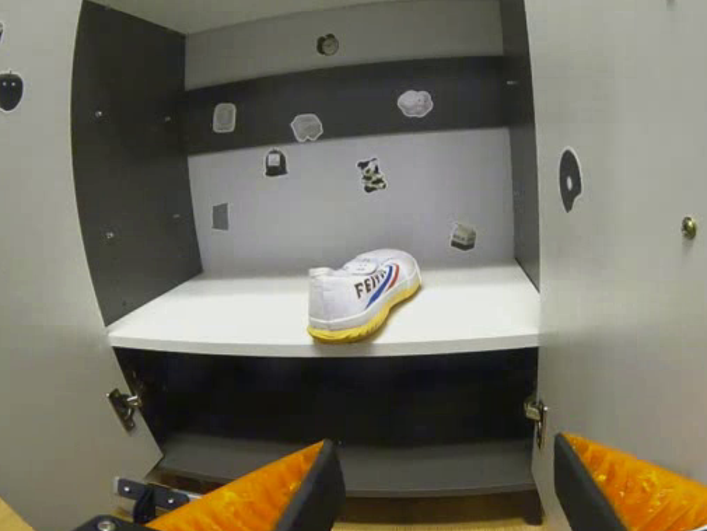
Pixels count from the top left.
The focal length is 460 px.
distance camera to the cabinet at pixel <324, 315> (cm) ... 41.0
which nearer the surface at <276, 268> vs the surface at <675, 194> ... surface at <675, 194>
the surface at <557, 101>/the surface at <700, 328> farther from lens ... surface at <557, 101>
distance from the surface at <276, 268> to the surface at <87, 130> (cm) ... 37.3
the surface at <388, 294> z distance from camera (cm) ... 46.9
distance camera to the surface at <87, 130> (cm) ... 43.6
